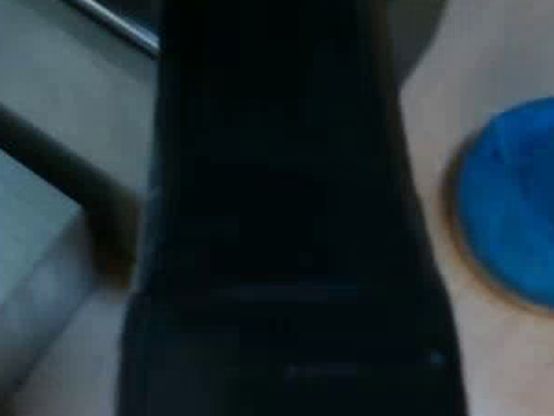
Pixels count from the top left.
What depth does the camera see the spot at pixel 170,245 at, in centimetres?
~8.7 centimetres
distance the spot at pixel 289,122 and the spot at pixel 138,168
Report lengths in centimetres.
~11.0 centimetres
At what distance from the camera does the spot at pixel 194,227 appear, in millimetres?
~88 millimetres
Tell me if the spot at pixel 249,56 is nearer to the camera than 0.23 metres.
yes
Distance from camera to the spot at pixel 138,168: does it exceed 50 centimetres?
no
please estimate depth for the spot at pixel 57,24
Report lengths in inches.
~8.2 inches
